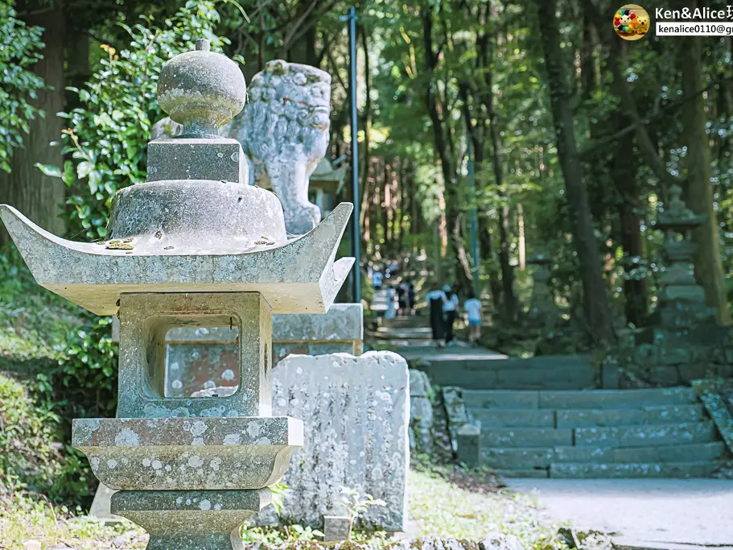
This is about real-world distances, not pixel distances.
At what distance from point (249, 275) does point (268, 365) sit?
789 millimetres

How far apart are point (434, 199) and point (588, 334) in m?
22.7

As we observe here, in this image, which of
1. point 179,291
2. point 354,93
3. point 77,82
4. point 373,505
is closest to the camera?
point 179,291

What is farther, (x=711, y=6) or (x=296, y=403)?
(x=711, y=6)

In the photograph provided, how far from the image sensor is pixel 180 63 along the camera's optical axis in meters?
3.75

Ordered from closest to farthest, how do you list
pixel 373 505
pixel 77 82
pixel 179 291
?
pixel 179 291 → pixel 373 505 → pixel 77 82

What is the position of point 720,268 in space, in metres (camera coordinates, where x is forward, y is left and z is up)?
(17.16, -7.67, 0.14)

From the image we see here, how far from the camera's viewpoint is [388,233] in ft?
151

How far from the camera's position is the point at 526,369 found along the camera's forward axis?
14.6m

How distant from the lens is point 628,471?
10478 millimetres

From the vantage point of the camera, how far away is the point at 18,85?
9.01 metres

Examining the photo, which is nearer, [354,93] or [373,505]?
[373,505]

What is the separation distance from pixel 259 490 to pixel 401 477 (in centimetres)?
203

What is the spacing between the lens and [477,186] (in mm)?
24939

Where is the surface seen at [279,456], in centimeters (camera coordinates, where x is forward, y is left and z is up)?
(357, 39, -82)

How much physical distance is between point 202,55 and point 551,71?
13.5 m

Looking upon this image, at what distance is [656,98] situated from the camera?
17.2 meters

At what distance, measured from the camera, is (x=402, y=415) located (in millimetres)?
5430

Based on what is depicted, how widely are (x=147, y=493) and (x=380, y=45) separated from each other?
29.2m

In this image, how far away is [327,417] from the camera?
5.48 m

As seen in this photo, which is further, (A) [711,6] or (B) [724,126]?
(B) [724,126]

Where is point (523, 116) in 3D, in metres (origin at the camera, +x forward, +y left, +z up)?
(24.06, -4.77, 4.82)

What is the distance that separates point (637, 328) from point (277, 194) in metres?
14.5
